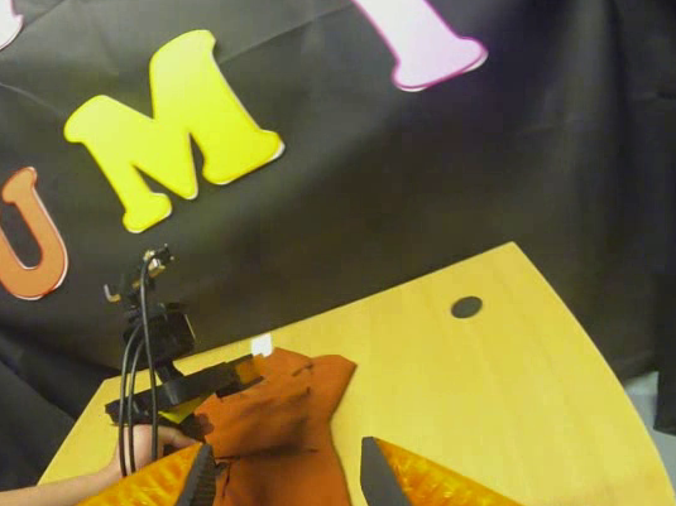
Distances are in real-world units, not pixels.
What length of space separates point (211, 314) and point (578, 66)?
37.60 inches

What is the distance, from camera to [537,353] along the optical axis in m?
0.493

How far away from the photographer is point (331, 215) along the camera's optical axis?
0.737 metres

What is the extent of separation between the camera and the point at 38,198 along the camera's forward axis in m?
0.698

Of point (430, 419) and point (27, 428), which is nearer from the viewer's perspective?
point (430, 419)

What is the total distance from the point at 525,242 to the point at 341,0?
0.620m

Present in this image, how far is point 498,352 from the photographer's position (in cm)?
53.2

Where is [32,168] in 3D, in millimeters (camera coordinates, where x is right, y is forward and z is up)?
(-643, 675, 220)

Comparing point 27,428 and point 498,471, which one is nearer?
point 498,471

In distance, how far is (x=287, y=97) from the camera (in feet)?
2.126

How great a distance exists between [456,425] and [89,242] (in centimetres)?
78.6

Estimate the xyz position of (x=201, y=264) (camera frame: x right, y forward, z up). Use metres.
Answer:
(-0.267, 0.770, -0.024)

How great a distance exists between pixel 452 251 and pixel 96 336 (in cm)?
82.5

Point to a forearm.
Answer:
(1, 502)

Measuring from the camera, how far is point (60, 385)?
33.41 inches

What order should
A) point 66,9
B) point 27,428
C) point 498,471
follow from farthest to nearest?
1. point 27,428
2. point 66,9
3. point 498,471

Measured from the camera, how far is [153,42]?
1.968ft

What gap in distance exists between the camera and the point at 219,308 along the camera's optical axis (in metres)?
0.819
